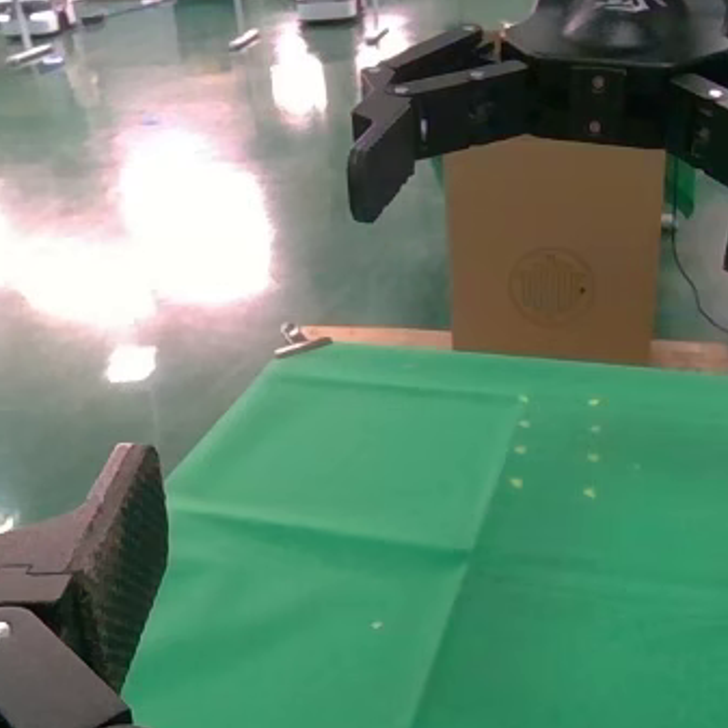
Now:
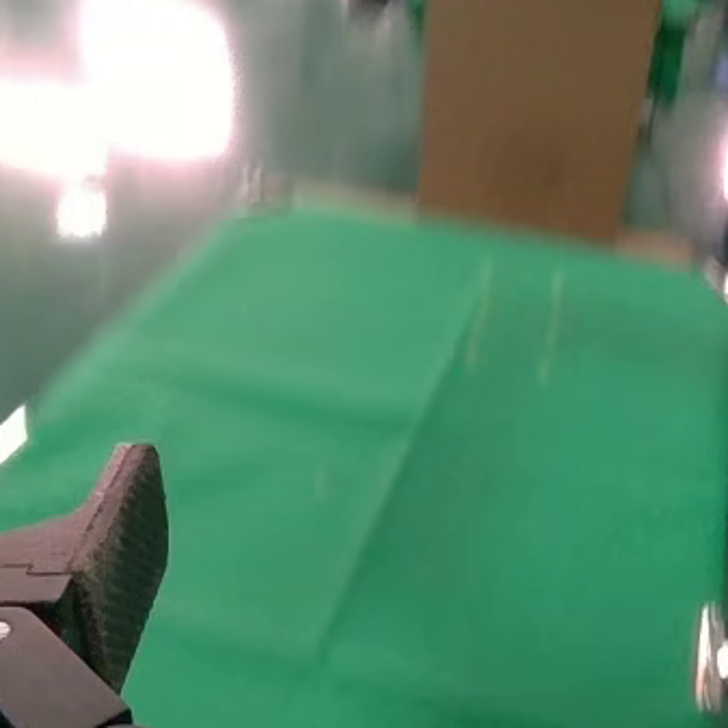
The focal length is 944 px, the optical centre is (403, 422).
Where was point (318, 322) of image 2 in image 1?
[364, 457]
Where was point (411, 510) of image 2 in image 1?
[469, 641]
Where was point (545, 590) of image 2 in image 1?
[612, 715]
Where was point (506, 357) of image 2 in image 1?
[552, 476]
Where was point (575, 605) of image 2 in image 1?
out of view
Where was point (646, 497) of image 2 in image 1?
[707, 609]
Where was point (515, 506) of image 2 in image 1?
[573, 629]
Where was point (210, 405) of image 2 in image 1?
[263, 547]
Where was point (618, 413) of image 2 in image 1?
[670, 524]
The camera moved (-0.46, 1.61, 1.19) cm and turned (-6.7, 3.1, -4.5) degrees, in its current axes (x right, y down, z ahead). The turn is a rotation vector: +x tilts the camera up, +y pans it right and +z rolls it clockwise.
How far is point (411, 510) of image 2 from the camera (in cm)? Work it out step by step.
Same point in image 1: (469, 641)
Lens distortion: small
Without the rotation = (469, 641) rotated by (6.7, -3.1, 4.5) degrees = (404, 529)
Parallax in y = 529 - 510 = 19 px
Pixels from centre = 529 - 422 = 107 px
Depth = (focal length × move down - pixels from centre × move ahead) / parallax = (944 × 1.61 - 107 × 1.19) / 19 = (1519.84 - 127.33) / 19 = 1392.51 / 19 = 73.3 cm
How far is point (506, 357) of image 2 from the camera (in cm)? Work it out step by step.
Same point in image 1: (552, 476)
Lens distortion: small
Without the rotation = (552, 476) rotated by (6.7, -3.1, 4.5) degrees = (500, 375)
Parallax in y = 375 - 357 = 18 px
Pixels from centre = 375 - 422 = -47 px
Depth = (focal length × move down - pixels from centre × move ahead) / parallax = (944 × 1.61 - (-47) × 1.19) / 18 = (1519.84 - (-55.93)) / 18 = 1575.77 / 18 = 87.5 cm
